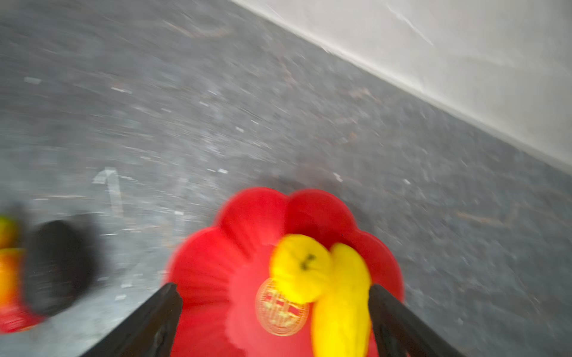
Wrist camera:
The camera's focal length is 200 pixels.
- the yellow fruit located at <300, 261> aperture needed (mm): 61
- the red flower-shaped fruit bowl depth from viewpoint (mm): 229
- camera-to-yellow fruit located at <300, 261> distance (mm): 199
